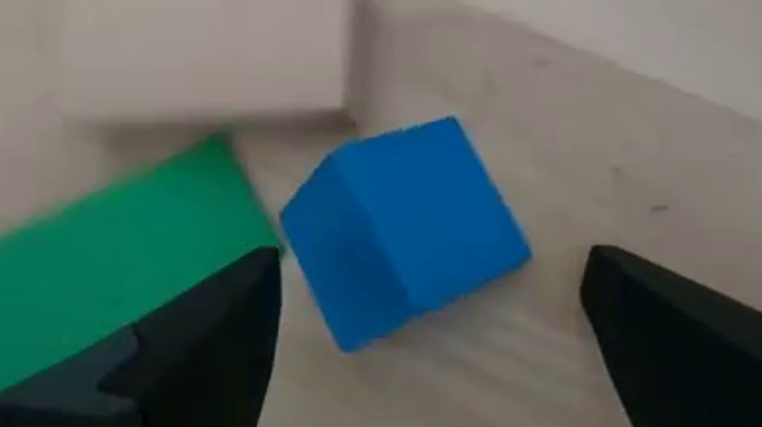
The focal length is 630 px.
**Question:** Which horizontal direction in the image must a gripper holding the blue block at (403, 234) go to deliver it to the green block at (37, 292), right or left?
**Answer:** left

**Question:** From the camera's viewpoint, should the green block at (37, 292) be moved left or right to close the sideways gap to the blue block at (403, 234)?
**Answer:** right

